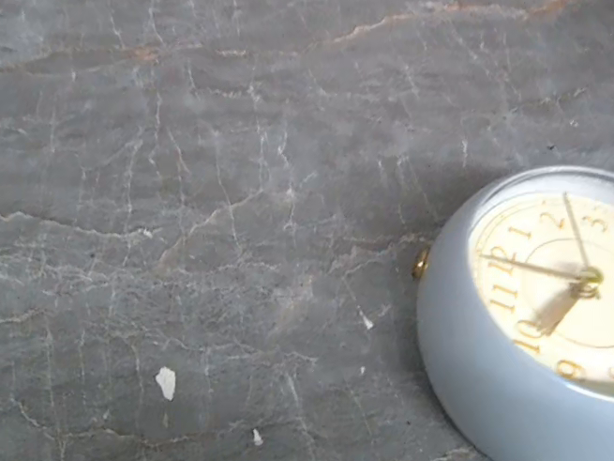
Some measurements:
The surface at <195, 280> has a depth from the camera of 23.0 centimeters.
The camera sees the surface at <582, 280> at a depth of 18.6 centimeters.
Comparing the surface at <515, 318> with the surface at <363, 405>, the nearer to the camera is the surface at <515, 318>.
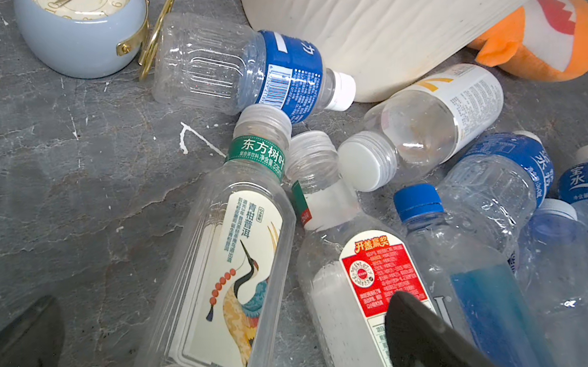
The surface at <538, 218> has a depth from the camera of 34.5 centimeters.
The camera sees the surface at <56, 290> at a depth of 17.2 centimeters.
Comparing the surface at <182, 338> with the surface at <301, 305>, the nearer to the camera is the surface at <182, 338>.
